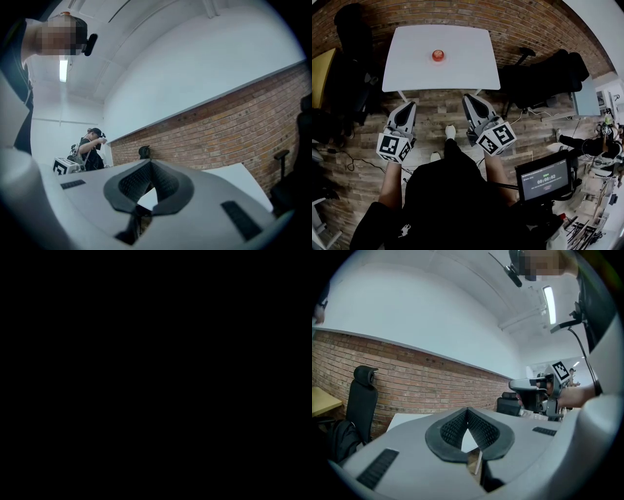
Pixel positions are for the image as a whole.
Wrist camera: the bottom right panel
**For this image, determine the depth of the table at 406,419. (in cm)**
Estimated at 47.7 centimetres.

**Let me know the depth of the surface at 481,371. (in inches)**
Depth: 52.3 inches.

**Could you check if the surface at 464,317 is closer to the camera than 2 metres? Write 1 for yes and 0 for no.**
1

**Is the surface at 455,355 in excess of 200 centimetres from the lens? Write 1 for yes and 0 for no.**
0

